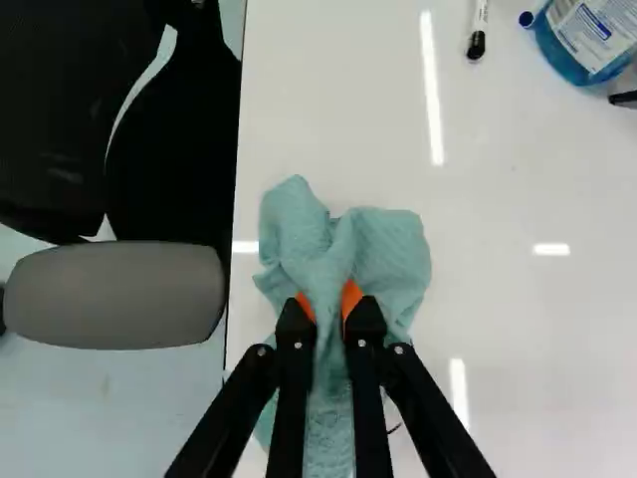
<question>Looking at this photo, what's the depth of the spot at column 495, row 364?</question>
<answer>8.3 inches</answer>
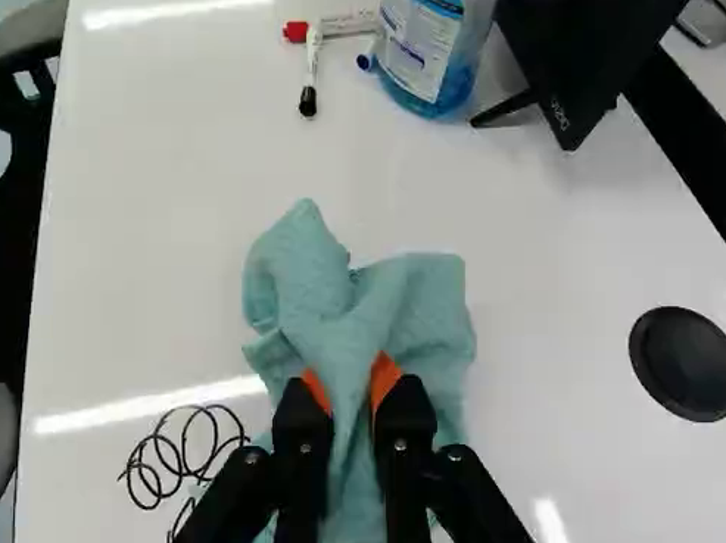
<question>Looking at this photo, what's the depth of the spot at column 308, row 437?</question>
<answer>4.7 inches</answer>
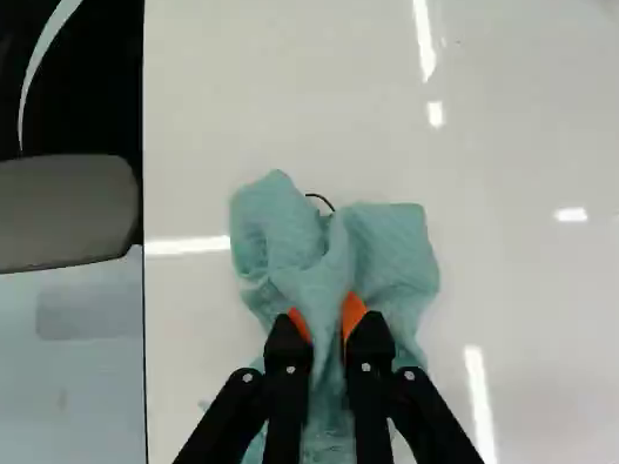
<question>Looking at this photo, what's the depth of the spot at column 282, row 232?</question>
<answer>7.1 inches</answer>
